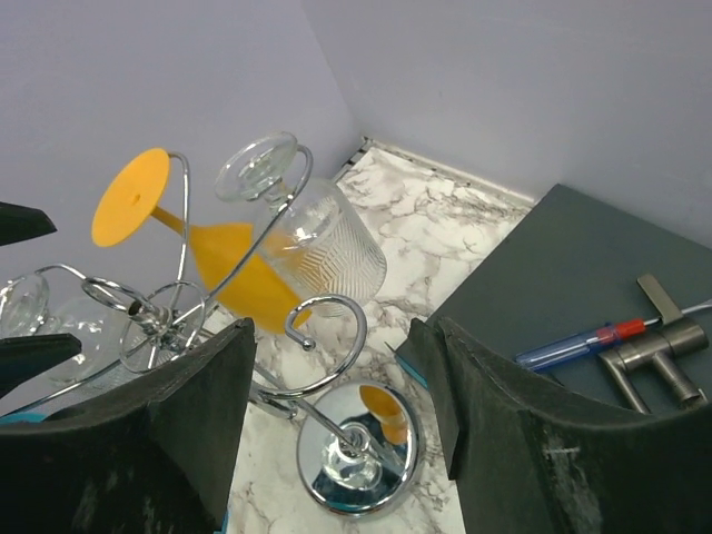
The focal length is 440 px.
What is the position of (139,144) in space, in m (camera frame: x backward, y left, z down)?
(-0.550, 0.280, -0.161)

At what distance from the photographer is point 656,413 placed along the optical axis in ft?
1.18

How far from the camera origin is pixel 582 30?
36.9cm

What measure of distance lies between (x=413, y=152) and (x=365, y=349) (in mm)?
342

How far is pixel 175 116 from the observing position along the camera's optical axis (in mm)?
565

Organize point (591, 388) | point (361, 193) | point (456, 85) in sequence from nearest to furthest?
1. point (591, 388)
2. point (456, 85)
3. point (361, 193)

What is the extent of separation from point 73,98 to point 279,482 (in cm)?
49.3

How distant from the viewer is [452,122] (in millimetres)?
591

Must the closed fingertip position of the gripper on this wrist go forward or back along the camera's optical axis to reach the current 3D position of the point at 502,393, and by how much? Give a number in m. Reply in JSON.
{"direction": "back", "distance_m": 0.068}

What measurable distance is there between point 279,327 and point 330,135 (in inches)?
18.54

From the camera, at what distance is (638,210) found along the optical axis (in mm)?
473

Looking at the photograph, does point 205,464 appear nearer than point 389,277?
Yes

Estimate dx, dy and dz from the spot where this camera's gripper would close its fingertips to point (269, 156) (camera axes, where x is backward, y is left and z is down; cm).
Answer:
(-9.8, 4.5, -8.4)

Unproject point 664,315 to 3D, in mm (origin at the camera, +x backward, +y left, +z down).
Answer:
(-390, -276, 41)

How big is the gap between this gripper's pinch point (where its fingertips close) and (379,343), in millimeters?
407

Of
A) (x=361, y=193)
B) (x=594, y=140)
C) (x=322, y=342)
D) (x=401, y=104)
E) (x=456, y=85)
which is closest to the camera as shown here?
(x=594, y=140)

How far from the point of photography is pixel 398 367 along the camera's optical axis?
0.52 metres

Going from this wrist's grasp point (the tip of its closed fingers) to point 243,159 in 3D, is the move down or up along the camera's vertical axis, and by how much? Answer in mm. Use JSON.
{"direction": "up", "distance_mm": 85}

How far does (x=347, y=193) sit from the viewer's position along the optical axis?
71.1cm

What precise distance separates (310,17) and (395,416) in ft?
1.82

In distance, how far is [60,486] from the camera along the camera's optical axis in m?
0.06

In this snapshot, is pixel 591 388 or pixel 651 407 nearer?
pixel 651 407

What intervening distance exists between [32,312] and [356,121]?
0.62 m

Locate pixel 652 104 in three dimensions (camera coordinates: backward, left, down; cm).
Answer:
(-37.4, -25.5, -14.4)

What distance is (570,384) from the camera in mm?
401

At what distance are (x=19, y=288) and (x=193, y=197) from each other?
1.239 ft

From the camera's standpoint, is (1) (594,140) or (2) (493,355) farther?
(1) (594,140)
